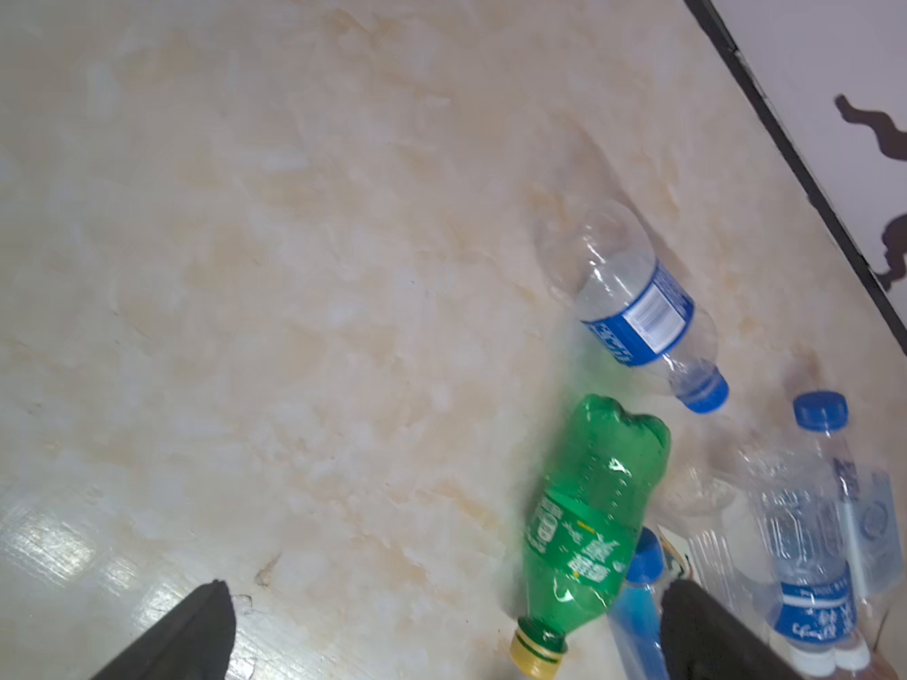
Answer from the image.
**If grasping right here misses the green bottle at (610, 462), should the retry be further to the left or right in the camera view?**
right

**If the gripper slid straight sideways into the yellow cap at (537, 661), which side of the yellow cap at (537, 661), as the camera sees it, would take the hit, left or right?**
left

